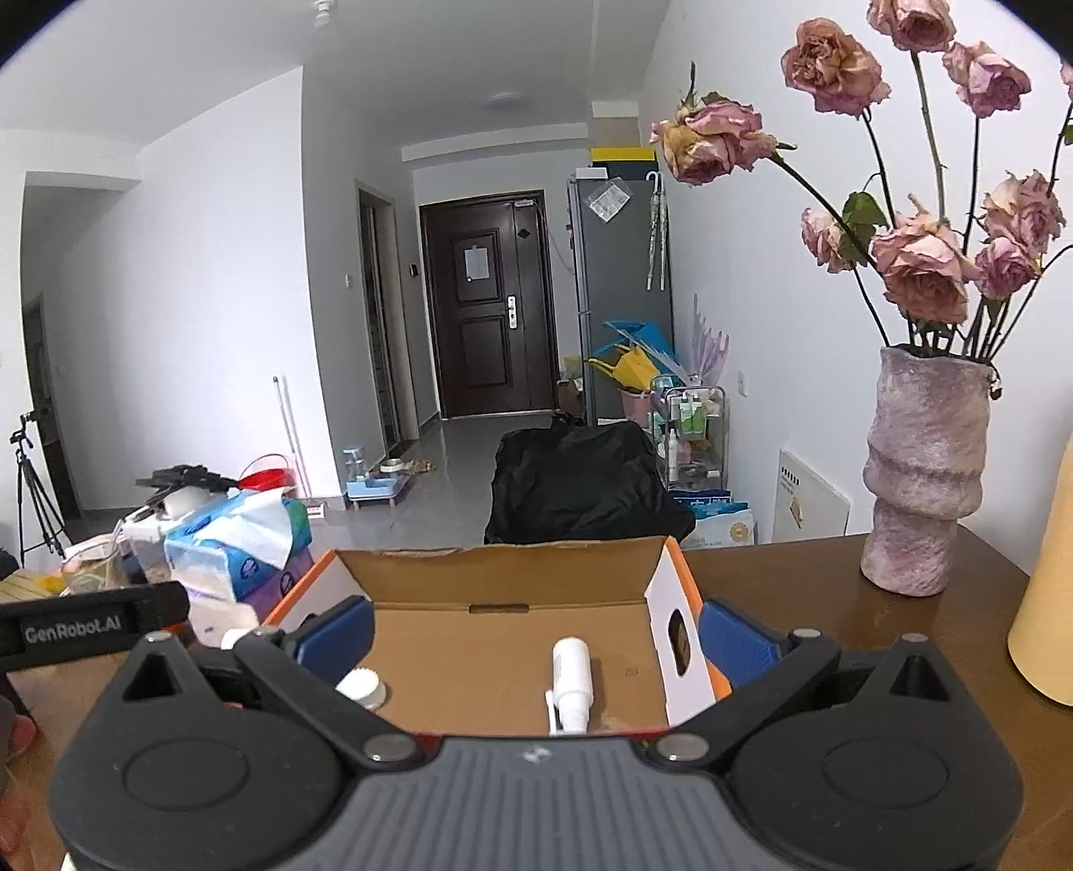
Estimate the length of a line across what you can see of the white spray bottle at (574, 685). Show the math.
True size ≈ 3.0 cm
Edges: (551, 686), (593, 685)
Apparent size = √((593 - 551)² + (686 - 685)²) = 42 px
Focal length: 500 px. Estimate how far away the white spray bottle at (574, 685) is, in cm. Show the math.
Depth = focal length · true size / apparent size = 500 · 3.0 / 42 = 35.7 cm
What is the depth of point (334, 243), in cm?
264.5
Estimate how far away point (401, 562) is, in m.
0.466
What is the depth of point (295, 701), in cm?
6.3
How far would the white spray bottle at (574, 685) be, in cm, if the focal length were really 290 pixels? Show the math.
Depth = focal length · true size / apparent size = 290 · 3.0 / 42 = 20.7 cm
